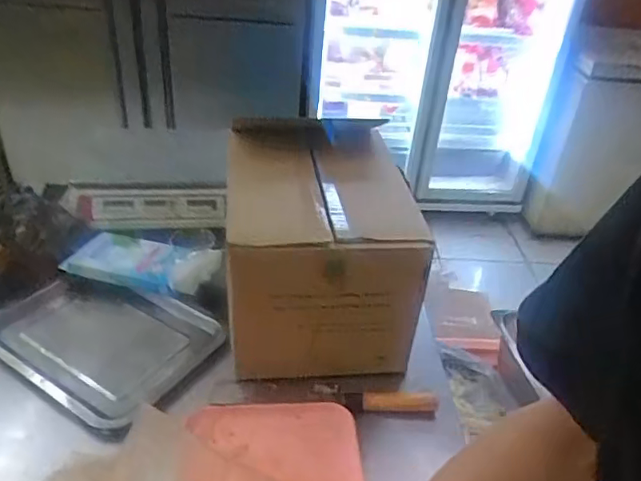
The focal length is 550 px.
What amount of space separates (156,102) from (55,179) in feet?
1.869

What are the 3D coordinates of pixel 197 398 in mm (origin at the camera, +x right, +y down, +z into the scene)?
(-159, 205, 716)

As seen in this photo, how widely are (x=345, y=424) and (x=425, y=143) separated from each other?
1.677m

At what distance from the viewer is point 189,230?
1019mm

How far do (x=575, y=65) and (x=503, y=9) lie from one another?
0.319m

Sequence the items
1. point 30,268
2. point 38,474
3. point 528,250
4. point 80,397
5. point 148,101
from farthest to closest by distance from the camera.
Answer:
point 528,250 → point 148,101 → point 30,268 → point 80,397 → point 38,474

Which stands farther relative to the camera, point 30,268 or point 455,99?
point 455,99

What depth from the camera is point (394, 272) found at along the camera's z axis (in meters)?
0.692

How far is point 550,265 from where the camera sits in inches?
95.00

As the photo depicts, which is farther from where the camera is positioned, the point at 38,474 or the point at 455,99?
the point at 455,99

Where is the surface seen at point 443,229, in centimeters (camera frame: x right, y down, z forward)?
(53.9, -4.7, 242.0)

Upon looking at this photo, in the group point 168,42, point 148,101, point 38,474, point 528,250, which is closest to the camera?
point 38,474

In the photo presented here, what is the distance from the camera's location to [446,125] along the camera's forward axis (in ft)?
7.205

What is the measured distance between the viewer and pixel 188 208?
100.8cm

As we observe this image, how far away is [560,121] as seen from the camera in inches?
84.30

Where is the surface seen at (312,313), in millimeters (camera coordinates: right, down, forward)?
(-11, 94, 711)

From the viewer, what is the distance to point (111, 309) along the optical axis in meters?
0.876

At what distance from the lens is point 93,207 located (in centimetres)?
98.7

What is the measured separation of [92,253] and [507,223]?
1.989m

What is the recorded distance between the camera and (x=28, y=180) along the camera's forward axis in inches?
94.00

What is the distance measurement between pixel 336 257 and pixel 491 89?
1.705m

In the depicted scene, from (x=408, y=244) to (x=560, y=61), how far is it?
5.153ft

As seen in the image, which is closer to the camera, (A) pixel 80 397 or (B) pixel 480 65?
(A) pixel 80 397
